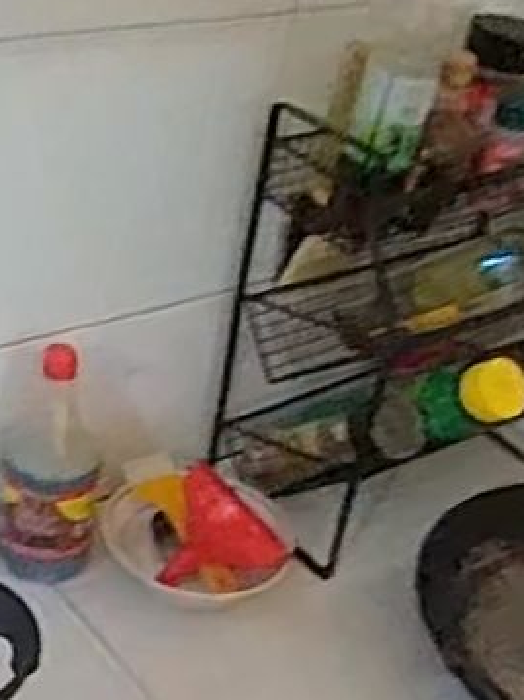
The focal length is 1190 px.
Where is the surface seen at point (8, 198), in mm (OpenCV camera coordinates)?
(-238, -142, 1121)

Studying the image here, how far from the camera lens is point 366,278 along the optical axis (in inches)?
41.37

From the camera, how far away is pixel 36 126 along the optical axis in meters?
1.097

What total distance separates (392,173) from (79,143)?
299mm

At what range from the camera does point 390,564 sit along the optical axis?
115.3 cm

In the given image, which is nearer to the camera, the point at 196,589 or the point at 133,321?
the point at 196,589

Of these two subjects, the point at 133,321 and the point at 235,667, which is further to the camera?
the point at 133,321

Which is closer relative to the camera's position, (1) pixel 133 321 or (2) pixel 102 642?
(2) pixel 102 642

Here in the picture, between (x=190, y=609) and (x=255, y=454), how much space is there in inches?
7.56

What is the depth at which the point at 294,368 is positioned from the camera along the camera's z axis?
1.120 meters

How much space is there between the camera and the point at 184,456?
1.187 m

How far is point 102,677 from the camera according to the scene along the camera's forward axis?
97.2cm

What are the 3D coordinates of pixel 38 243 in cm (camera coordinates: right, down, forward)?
(-21.3, -10.1, 113.3)

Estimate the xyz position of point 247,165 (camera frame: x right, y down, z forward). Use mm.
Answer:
(-15, -161, 1079)

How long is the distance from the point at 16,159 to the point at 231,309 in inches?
9.57

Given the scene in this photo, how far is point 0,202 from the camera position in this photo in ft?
3.676

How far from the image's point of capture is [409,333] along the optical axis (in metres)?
1.069

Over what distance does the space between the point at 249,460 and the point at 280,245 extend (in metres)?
0.212

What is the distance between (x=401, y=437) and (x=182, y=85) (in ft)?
1.182

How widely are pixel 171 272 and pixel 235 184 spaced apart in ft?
0.346

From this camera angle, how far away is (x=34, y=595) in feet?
3.325
